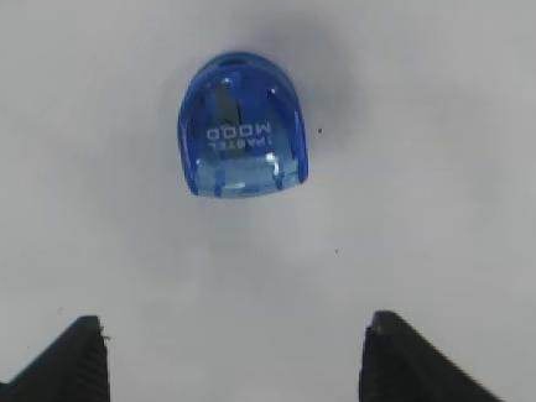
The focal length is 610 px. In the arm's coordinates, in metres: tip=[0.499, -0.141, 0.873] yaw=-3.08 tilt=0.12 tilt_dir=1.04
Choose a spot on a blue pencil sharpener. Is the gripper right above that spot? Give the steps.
Blue pencil sharpener: pixel (242, 140)
Going straight down, the gripper lands at: (242, 179)
Error right in the image: about -0.001 m
Error up in the image: about 0.013 m
Image right, in the arm's axes = (cos(yaw), sin(yaw)) = (cos(-3.08), sin(-3.08)) = (-0.998, -0.062)
Image up, in the arm's axes = (-sin(yaw), cos(yaw)) = (0.062, -0.998)
Move = error right * image right + error up * image up = -0.001 * (-0.998, -0.062) + 0.013 * (0.062, -0.998) = (0.002, -0.013) m
Target = tip + move = (0.499, -0.141) + (0.002, -0.013) = (0.501, -0.154) m
Length of the move = sqrt(0.002^2 + (-0.013)^2) = 0.013 m
Lined up (within 0.02 m)? 0.013 < 0.02, so yes
